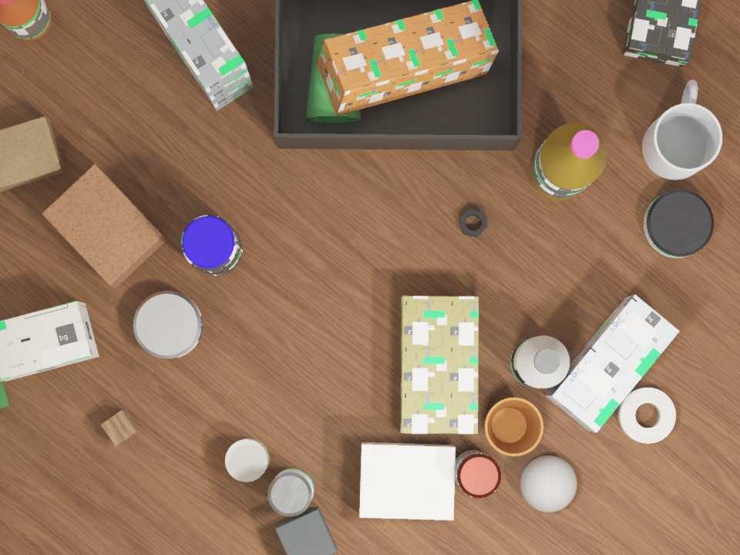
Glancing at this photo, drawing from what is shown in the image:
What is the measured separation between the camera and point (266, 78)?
8.439ft

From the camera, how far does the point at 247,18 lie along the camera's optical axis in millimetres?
2576

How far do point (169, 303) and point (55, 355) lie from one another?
15.8 centimetres

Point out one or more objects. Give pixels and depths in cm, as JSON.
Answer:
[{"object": "box", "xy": [439, 364], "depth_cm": 248.4}, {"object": "ball", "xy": [548, 483], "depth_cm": 247.7}]

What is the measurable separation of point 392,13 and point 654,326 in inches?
20.48

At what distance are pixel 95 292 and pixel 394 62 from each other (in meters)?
0.48

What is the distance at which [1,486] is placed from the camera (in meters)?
2.54

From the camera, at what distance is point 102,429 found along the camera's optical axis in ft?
8.36

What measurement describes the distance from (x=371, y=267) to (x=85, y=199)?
0.37m

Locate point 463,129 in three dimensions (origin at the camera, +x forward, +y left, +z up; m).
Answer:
(2.567, -0.119, 0.188)

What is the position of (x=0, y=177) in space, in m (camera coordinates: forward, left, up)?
(2.527, 0.463, 0.125)

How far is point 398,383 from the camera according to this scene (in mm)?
2553

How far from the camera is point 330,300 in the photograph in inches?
100.72

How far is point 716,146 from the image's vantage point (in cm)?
248.2

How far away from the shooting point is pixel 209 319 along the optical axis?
2.56 m
